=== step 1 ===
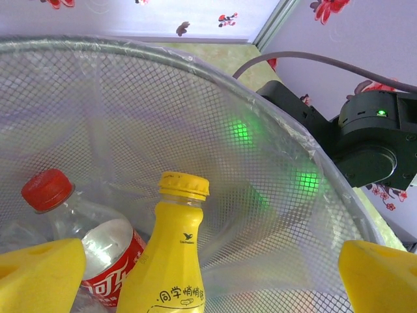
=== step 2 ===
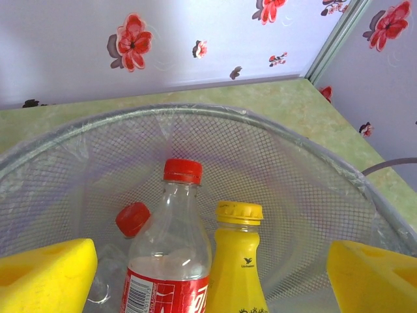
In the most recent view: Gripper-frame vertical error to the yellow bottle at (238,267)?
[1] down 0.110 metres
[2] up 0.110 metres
1

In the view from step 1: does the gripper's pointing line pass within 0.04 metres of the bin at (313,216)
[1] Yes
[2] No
2

